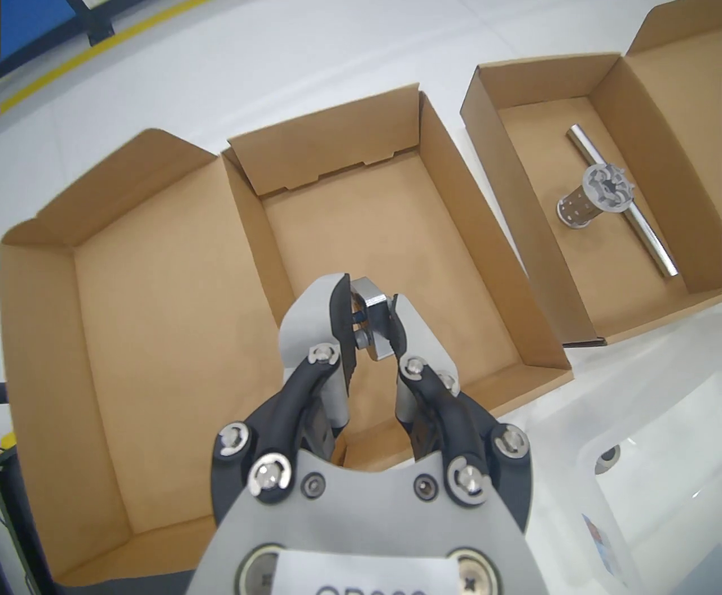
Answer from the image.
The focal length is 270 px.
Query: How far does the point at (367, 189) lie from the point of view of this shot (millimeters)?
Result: ~315 millimeters
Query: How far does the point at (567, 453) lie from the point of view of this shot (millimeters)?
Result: ~263 millimeters
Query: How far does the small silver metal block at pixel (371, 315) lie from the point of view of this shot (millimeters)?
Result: ~126 millimeters
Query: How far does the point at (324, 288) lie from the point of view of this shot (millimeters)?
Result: ~116 millimeters
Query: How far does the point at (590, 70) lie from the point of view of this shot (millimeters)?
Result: ~306 millimeters
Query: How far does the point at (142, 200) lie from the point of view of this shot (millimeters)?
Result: ~262 millimeters
